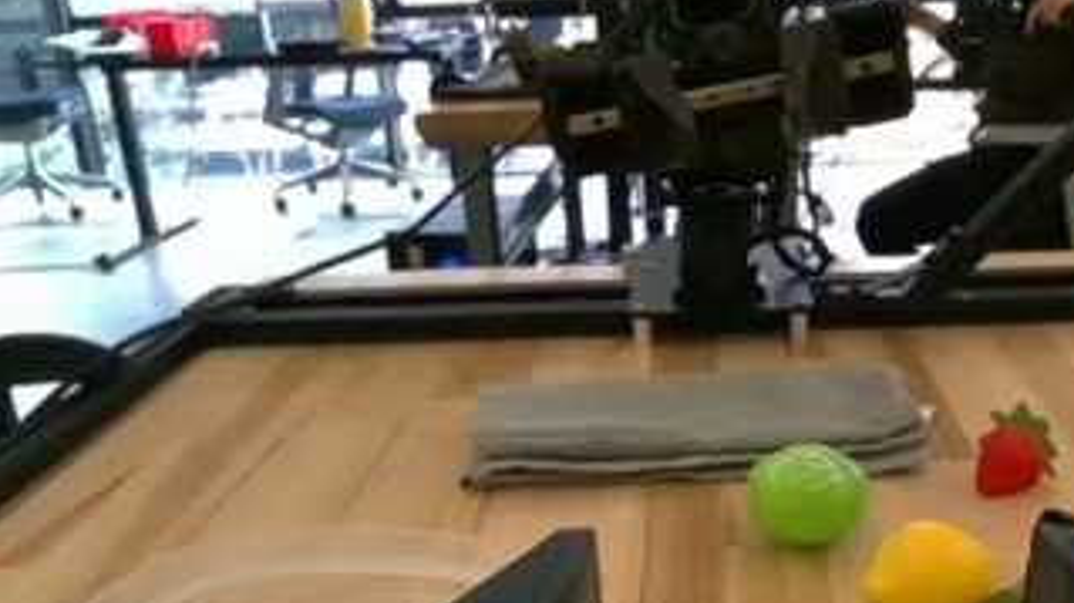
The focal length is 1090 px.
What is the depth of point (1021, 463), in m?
0.515
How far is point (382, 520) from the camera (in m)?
0.515
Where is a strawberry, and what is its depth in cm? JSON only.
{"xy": [1018, 449], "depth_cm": 51.4}
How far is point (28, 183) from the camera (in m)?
4.127
